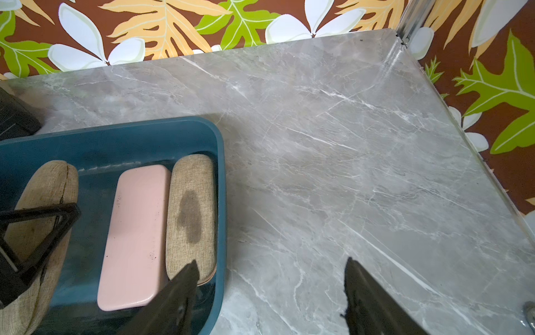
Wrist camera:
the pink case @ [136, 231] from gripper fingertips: 21.9 cm
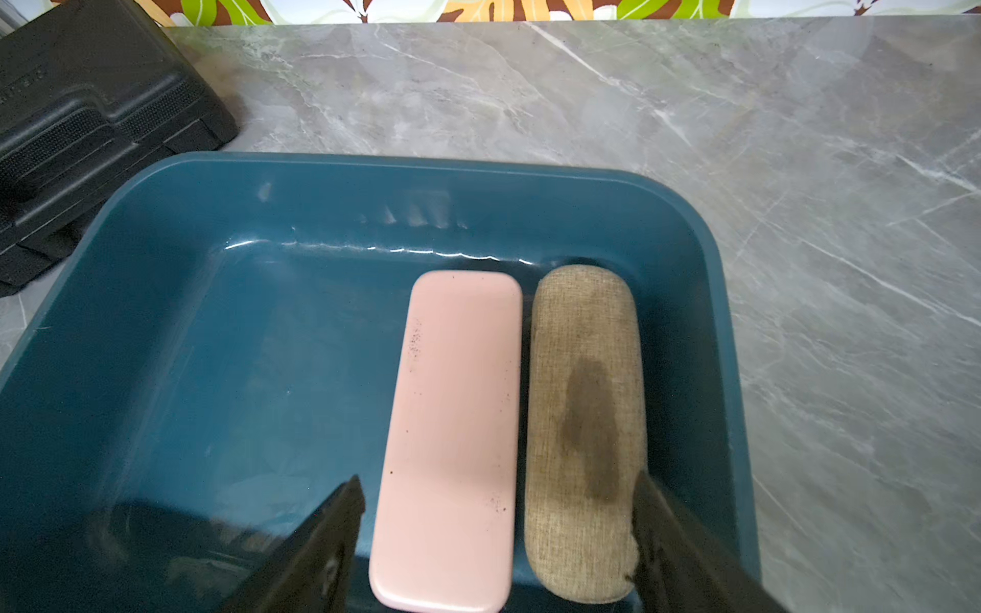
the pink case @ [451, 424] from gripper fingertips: 9.0 cm
